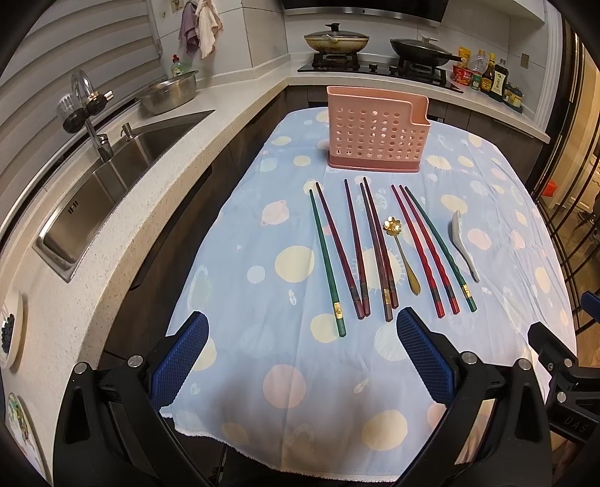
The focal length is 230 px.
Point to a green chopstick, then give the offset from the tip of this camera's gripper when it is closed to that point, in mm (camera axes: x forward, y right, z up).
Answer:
(326, 259), offset (164, 33, 14)

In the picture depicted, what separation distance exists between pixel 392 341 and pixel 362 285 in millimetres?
77

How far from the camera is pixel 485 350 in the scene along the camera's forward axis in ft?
0.64

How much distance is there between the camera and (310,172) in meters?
0.41

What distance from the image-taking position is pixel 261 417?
18.3 centimetres

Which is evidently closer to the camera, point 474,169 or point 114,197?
point 474,169

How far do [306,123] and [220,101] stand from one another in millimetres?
316

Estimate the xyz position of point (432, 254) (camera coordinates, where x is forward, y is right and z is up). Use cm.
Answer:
(28.6, 18.4, -1.6)

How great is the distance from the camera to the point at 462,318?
0.741ft

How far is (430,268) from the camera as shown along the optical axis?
10.59 inches

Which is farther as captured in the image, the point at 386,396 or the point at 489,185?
the point at 489,185

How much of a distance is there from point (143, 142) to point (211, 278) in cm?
68.1

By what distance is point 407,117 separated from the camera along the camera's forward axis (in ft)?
1.02

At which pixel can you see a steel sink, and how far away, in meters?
[113, 176], 0.561 meters

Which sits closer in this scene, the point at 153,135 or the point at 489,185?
the point at 489,185

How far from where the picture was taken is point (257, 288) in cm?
27.7

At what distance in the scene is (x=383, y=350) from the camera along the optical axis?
0.22 meters

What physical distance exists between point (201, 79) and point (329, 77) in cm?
57.7

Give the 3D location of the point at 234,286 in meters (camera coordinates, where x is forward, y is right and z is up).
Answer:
(0.280, -0.084, -0.055)
